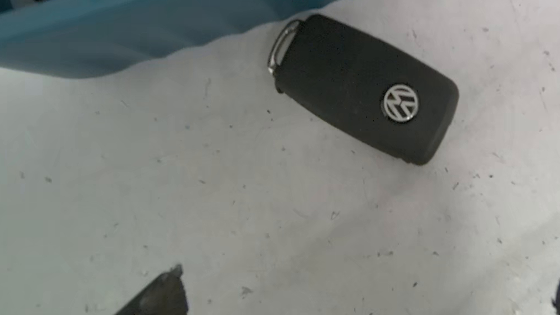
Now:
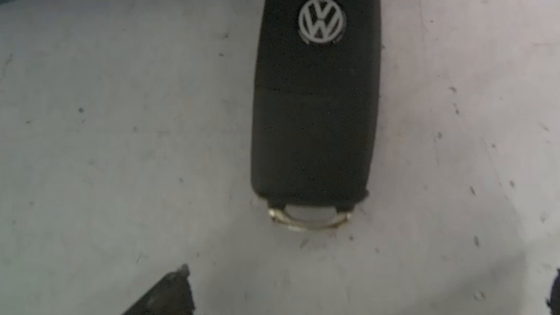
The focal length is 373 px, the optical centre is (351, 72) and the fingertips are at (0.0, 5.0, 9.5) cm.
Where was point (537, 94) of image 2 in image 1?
out of view
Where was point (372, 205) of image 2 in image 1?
[500, 148]
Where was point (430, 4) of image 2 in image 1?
out of view
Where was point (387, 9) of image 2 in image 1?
[483, 1]
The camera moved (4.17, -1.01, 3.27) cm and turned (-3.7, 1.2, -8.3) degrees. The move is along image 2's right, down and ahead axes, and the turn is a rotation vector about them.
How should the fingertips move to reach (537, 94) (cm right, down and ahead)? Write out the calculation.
In image 1: out of view, so can't triangulate
Depth ≈ 11.1 cm
Right of the camera = (x − centre x) × depth / focal length = (537 − 351) × 11.1 / 373 = 5.5 cm
Down from the camera = (y − centre y) × depth / focal length = (94 − 72) × 11.1 / 373 = 0.7 cm
From the fingertips = (right, down, depth) − fingertips = (5.5, 0.7, 11.1) − (0.0, 5.0, 9.5) = (5.5, -4.3, 1.6) cm
Between the fingers? no
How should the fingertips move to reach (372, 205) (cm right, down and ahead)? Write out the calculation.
In image 1: (500, 148)
Lens distortion: small
Without the rotation = (500, 148) rotated by (3.7, -1.2, 8.3) degrees = (479, 142)
Disparity in x = 479 − 372 = 107 px
Pixels from centre = 479 − 351 = 128 px
Depth = (focal length × move right − pixels from centre × move ahead) / disparity = (373 × 4.17 − 128 × 3.27) / 107 = (1555.41 − 418.56) / 107 = 1136.85 / 107 = 10.6 cm
Right of the camera ≈ 0.6 cm
Down from the camera ≈ 3.6 cm
From the fingertips = (right, down, depth) − fingertips = (0.6, 3.6, 10.6) − (0.0, 5.0, 9.5) = (0.6, -1.4, 1.1) cm
Between the fingers? no
